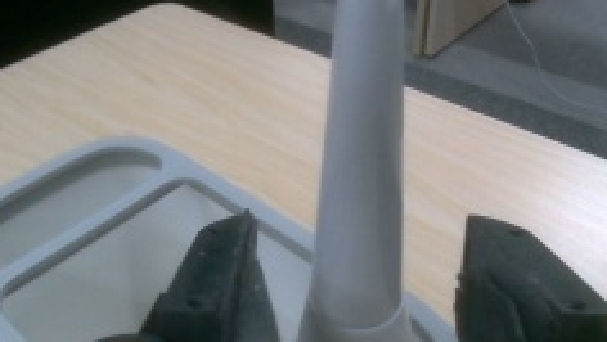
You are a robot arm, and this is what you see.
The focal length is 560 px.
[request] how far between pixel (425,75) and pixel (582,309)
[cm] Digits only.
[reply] 190.0
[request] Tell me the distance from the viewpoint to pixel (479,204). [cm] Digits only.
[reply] 33.9
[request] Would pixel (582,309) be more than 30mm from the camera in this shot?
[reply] yes
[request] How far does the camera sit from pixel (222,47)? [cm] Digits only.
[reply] 50.1
